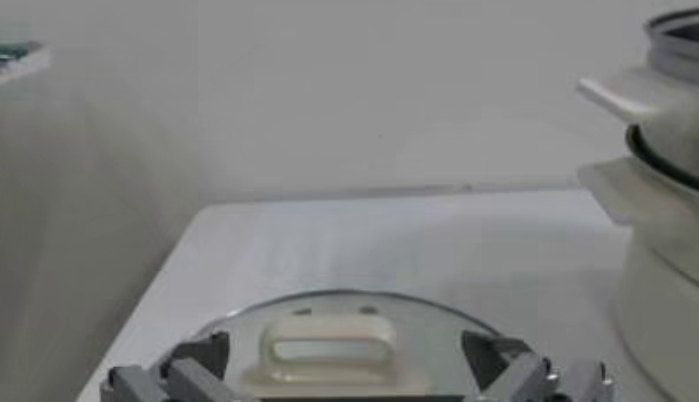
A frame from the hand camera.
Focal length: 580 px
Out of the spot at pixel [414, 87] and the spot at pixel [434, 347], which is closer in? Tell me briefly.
Going with the spot at pixel [434, 347].
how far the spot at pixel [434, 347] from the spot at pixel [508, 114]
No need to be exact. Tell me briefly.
34 centimeters
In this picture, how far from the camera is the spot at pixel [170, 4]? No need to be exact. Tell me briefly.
Roughly 65 centimeters.
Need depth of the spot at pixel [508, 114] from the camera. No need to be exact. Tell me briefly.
67 centimeters or so.
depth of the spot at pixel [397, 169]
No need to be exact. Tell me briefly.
71 centimeters, roughly.
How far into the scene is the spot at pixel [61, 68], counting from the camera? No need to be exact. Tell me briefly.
68 centimeters from the camera.
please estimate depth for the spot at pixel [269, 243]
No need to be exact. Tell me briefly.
Roughly 60 centimeters from the viewpoint.
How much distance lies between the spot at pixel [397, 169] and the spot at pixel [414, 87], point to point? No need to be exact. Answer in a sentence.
I get 10 centimeters.
